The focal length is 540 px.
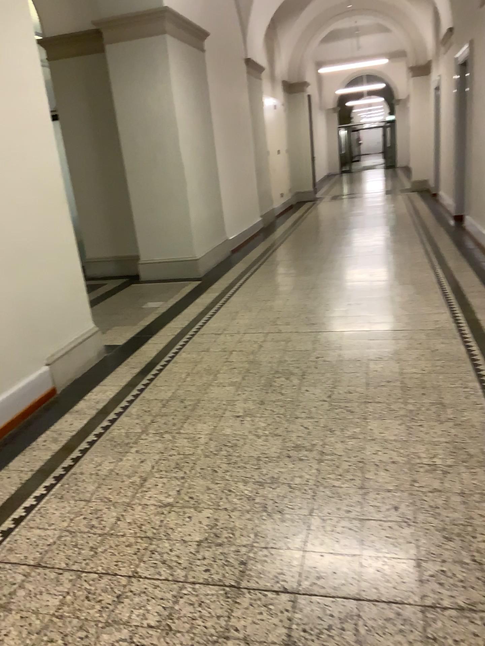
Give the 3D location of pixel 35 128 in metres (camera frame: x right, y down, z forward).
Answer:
(-1.31, -1.19, 3.42)

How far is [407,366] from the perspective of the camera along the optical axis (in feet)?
11.2

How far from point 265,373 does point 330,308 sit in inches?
55.7

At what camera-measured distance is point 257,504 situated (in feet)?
7.37

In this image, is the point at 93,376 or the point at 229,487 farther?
the point at 93,376

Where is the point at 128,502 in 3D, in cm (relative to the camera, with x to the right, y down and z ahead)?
(-49, 82, 236)

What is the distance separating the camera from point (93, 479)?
101 inches

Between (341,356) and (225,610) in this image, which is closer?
(225,610)

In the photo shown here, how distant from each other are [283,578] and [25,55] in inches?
127

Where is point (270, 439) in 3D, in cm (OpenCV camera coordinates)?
(15, 63, 275)

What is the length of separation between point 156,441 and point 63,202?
6.26ft

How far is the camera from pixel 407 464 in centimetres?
240

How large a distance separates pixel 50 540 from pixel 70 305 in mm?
1992

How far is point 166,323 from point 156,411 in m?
1.74

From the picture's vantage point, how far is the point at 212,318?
4.85 m

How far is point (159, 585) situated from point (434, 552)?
3.17 ft

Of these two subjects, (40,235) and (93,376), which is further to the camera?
(93,376)

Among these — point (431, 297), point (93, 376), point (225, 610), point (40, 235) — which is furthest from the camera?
point (431, 297)

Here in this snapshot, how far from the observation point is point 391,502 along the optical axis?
2.16m

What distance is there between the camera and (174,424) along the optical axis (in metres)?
3.02

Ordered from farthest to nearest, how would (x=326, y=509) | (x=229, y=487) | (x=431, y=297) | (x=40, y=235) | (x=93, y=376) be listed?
(x=431, y=297)
(x=93, y=376)
(x=40, y=235)
(x=229, y=487)
(x=326, y=509)

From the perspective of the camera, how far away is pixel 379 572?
71.6 inches

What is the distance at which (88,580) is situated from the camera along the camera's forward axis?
1937mm
